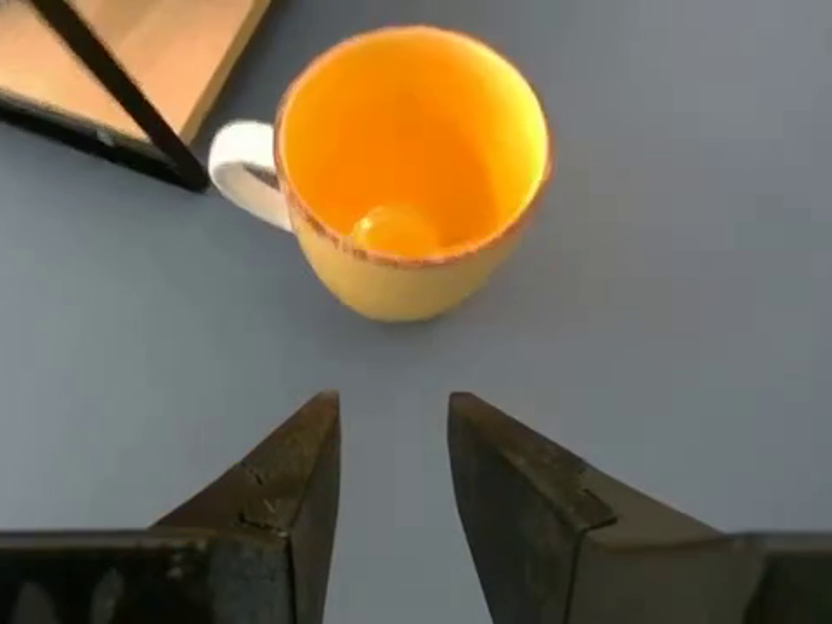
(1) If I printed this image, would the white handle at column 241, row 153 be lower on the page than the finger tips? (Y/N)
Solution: N.
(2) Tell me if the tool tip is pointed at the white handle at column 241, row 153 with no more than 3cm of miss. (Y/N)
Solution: N
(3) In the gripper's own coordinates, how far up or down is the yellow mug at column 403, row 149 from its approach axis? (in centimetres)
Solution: Move the gripper 4.3cm up.
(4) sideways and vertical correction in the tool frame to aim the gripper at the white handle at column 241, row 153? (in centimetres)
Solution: The gripper should go 4.6cm left and 4.2cm up.
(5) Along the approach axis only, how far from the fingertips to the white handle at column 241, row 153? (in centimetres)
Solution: About 10.6cm.
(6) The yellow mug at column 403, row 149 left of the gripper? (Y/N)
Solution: N
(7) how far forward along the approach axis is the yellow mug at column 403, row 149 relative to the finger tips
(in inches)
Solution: The yellow mug at column 403, row 149: 4.9in.
